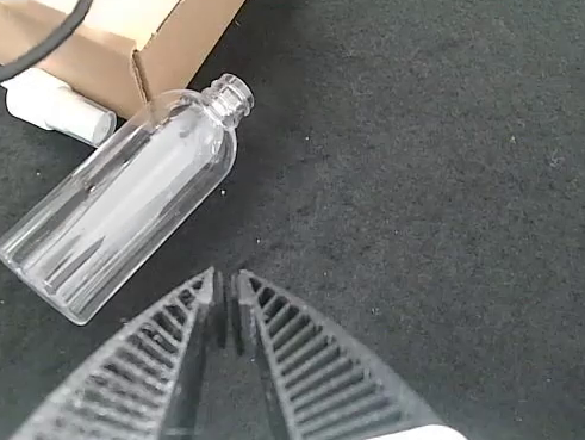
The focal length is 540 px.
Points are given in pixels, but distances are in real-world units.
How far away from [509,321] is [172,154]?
13.3 centimetres

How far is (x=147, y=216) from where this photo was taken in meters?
0.180

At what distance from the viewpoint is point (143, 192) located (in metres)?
0.179

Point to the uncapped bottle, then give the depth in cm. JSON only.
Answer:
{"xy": [119, 209], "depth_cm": 17.5}

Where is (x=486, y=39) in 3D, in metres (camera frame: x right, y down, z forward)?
(0.087, -0.081, 0.248)

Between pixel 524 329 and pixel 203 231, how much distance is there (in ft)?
0.399

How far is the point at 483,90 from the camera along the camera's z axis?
237 mm

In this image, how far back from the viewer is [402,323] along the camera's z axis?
0.196 metres

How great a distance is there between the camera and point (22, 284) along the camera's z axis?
0.640 ft

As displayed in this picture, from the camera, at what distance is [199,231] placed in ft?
0.675

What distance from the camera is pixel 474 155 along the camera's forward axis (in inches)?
8.83

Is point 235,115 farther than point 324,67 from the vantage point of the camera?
No

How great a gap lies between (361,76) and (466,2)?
67 millimetres

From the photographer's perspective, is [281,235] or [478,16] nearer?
[281,235]

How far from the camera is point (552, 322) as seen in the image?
198 millimetres

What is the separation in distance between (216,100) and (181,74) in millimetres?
28

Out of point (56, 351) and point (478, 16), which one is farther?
point (478, 16)

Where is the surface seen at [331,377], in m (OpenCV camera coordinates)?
(0.007, 0.029, 0.101)
